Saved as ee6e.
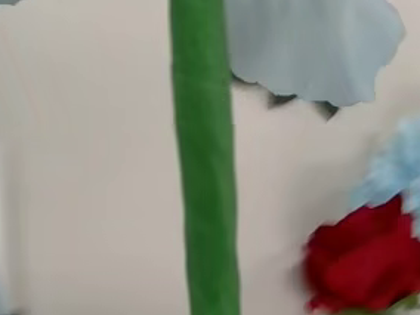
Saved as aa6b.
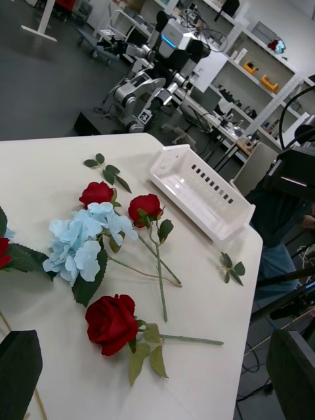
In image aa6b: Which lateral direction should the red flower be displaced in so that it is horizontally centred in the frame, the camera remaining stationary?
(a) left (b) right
(b) right
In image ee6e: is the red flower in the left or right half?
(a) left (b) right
(b) right
